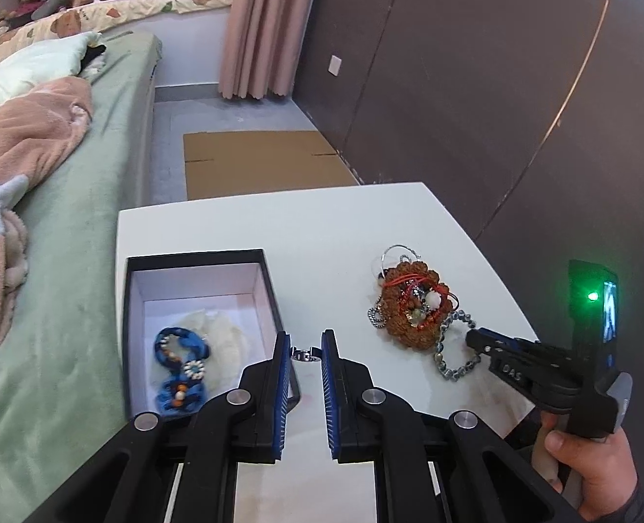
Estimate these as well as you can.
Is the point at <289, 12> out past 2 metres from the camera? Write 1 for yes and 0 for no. 0
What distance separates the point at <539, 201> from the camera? 0.574 metres
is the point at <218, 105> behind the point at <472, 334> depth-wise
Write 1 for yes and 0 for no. 1
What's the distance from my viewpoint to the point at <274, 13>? 1.116 metres
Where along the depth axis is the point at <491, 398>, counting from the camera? 0.251 metres
